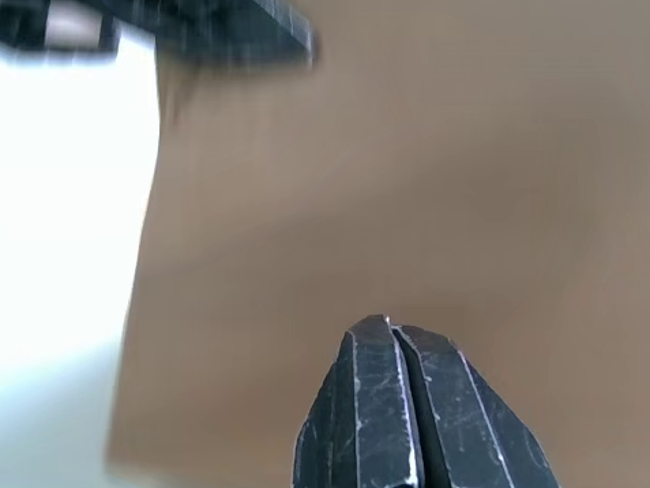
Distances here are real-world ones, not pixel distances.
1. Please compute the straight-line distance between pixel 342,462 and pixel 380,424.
0.006 metres
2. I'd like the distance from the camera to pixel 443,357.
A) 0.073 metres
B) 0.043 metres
A
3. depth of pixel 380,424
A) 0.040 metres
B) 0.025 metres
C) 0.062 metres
C
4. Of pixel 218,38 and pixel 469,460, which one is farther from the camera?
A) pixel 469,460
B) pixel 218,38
B
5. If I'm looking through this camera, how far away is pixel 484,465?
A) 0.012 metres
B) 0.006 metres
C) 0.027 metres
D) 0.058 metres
D
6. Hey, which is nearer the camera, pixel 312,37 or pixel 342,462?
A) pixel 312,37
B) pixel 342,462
B
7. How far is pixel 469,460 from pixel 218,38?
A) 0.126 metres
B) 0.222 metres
A
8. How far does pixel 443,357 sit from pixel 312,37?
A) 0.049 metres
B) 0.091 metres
B
